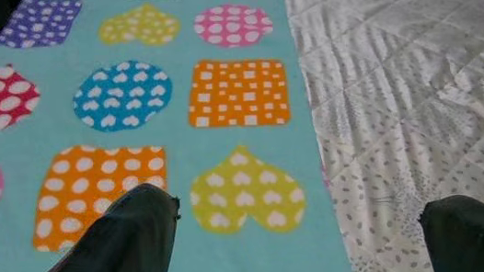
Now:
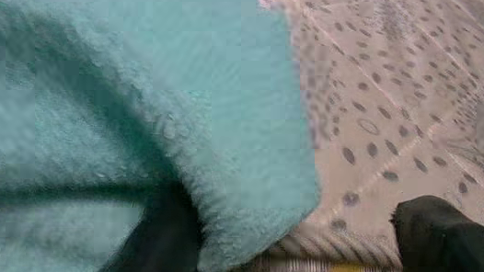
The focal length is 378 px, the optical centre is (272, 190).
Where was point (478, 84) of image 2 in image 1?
out of view
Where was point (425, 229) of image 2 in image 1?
on the gripper
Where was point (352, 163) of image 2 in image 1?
out of view
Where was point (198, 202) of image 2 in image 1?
out of view
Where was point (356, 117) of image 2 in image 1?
out of view
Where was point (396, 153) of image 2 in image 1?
out of view
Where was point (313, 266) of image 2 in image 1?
out of view
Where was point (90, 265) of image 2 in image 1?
out of view
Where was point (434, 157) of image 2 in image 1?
out of view
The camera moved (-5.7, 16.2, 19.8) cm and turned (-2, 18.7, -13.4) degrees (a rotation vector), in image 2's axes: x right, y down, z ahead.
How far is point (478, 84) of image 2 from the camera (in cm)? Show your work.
Match in image 1: out of view, so can't triangulate
Depth ≈ 25.9 cm
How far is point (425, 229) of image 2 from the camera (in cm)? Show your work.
Match in image 1: it moves with the camera, so can't triangulate
Depth ≈ 8.3 cm
